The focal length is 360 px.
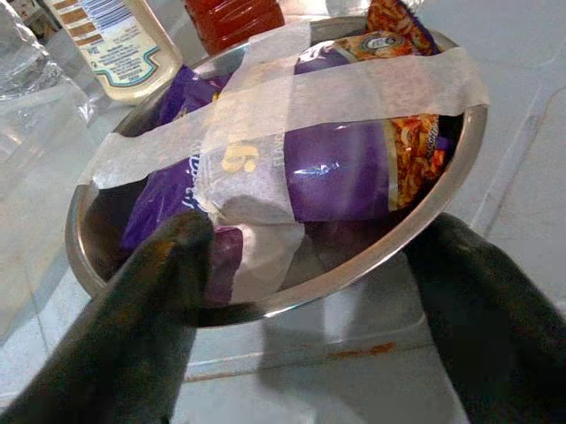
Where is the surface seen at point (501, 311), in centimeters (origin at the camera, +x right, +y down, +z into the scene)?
(3.8, 1.8, 6.3)

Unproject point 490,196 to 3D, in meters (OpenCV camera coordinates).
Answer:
(0.067, -0.004, 0.116)

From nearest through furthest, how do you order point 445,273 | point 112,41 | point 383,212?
point 445,273 < point 383,212 < point 112,41

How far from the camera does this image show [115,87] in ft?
0.813

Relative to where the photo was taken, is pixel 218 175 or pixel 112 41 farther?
pixel 112 41

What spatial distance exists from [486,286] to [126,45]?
9.45 inches

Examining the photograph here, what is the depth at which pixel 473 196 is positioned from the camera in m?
0.118

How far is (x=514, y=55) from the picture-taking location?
154 millimetres

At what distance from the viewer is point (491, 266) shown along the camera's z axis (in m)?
0.066

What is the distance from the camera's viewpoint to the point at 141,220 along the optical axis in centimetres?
12.5

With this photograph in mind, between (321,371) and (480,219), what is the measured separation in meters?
0.067

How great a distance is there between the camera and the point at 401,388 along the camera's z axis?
0.284 ft

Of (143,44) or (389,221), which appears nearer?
(389,221)

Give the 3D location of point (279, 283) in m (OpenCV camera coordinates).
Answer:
(-0.001, 0.022, 0.105)

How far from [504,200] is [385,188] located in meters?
0.043

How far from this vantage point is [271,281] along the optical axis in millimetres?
106

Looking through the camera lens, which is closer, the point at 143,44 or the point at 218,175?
the point at 218,175

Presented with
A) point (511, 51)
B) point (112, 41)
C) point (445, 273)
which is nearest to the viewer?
point (445, 273)

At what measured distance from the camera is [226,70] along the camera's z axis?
188 mm

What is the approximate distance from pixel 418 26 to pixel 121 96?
20.3 cm

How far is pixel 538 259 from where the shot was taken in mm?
98

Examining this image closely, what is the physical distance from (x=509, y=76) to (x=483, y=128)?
0.073m

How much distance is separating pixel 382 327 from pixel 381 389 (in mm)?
16
